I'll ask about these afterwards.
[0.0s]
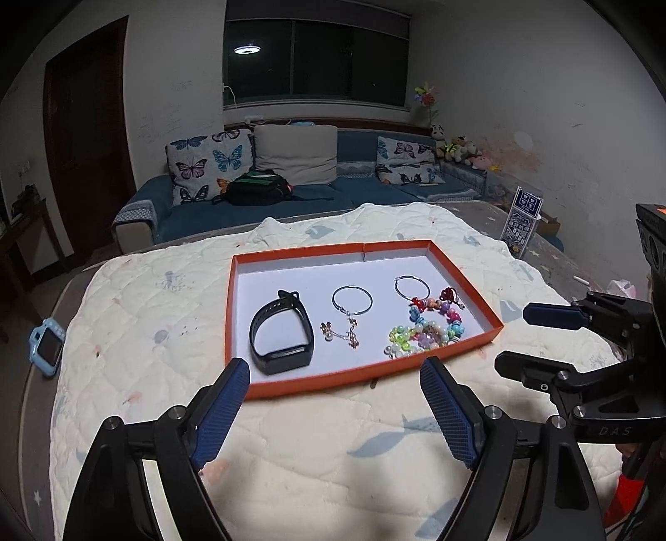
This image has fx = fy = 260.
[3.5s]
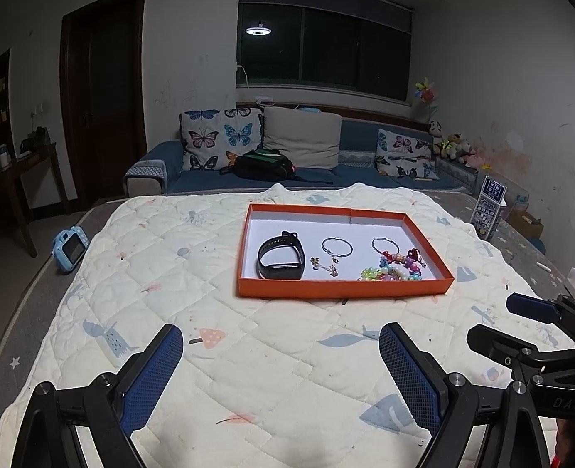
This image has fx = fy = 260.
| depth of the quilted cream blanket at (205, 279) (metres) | 0.316 |
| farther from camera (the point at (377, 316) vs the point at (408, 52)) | point at (408, 52) |
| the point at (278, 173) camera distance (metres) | 1.577 |
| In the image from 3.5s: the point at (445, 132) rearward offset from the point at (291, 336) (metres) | 1.864 |
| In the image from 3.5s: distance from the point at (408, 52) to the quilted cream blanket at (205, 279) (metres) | 3.533 |
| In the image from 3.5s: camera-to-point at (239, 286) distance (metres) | 0.287 |
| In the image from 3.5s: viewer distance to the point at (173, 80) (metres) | 1.637 |
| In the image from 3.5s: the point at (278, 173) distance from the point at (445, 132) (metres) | 1.896 |
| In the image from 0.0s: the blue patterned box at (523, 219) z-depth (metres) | 0.389 |
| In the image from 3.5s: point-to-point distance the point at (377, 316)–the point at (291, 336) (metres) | 0.109 |
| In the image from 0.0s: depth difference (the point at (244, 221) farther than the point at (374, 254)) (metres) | 0.845 |
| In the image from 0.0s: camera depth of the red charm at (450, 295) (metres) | 0.318 |
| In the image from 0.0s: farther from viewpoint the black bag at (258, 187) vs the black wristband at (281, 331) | black bag |
